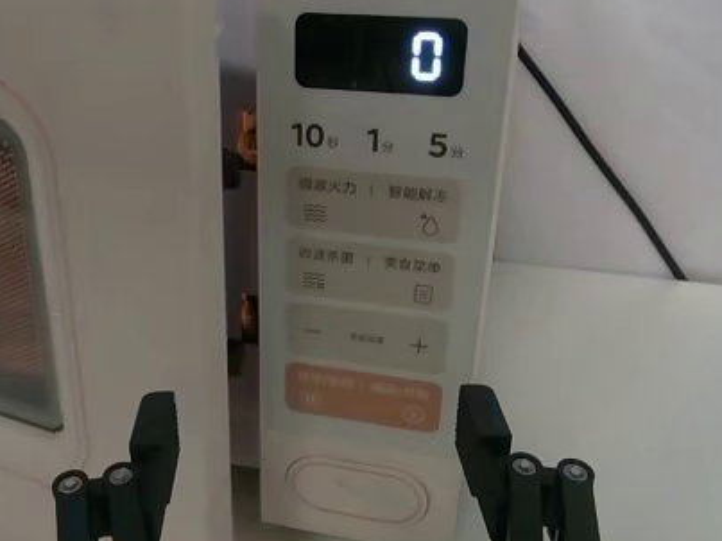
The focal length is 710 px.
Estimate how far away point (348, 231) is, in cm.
24.3
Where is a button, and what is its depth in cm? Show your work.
Pixel: (343, 486)
Edges: (285, 477), (428, 503)
Size in the image = √((428 - 285)² + (503 - 477)²) = 145 px
Physical size ≈ 5.8 cm
Depth = focal length × physical size / size in the image = 710 × 5.8 / 145 = 28.4 cm
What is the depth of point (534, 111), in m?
0.513
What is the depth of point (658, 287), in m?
0.516
